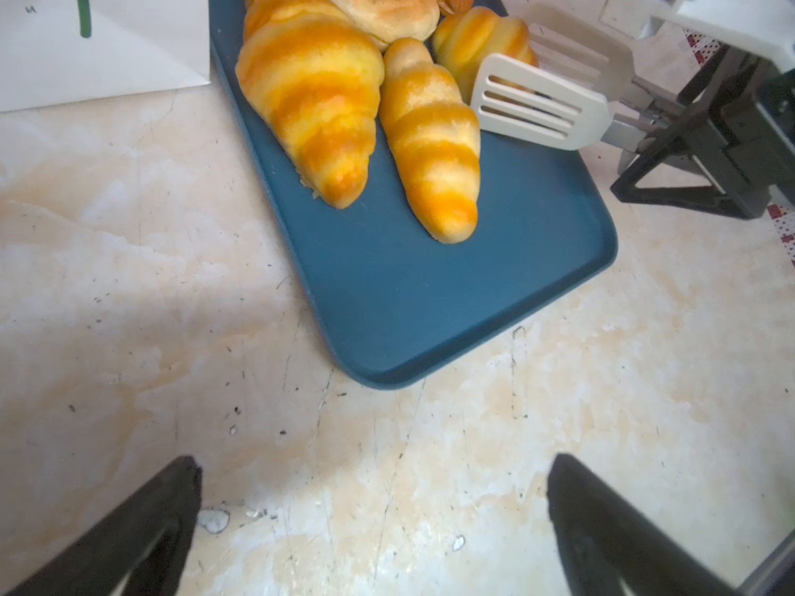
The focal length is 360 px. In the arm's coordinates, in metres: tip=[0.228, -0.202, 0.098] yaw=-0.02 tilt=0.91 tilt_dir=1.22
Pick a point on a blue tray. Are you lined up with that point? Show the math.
Blue tray: at (407, 299)
Going straight down, the gripper lands at: (297, 456)
Gap right in the picture ~ 0.060 m
Gap up in the picture ~ 0.078 m
Picture right, in the arm's axes = (cos(yaw), sin(yaw)) = (cos(-0.02), sin(-0.02)) = (1.000, -0.020)
Picture up, in the arm's axes = (-sin(yaw), cos(yaw)) = (0.020, 1.000)
Move = gap right * picture right + gap up * picture up = 0.060 * (1.000, -0.020) + 0.078 * (0.020, 1.000) = (0.062, 0.077) m
Target = tip + move = (0.228, -0.202) + (0.062, 0.077) = (0.290, -0.125) m
Length of the move = sqrt(0.062**2 + 0.077**2) = 0.099 m
Lined up (within 0.02 m)? 0.099 >= 0.02, so no
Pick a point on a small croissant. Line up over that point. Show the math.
Small croissant: at (479, 34)
Going straight down, the gripper lands at: (297, 456)
Gap right in the picture ~ 0.096 m
Gap up in the picture ~ 0.245 m
Picture right, in the arm's axes = (cos(yaw), sin(yaw)) = (cos(-0.02), sin(-0.02)) = (1.000, -0.020)
Picture up, in the arm's axes = (-sin(yaw), cos(yaw)) = (0.020, 1.000)
Move = gap right * picture right + gap up * picture up = 0.096 * (1.000, -0.020) + 0.245 * (0.020, 1.000) = (0.101, 0.243) m
Target = tip + move = (0.228, -0.202) + (0.101, 0.243) = (0.329, 0.041) m
Length of the move = sqrt(0.101**2 + 0.243**2) = 0.263 m
Lined up already (within 0.02 m)? 0.263 >= 0.02, so no
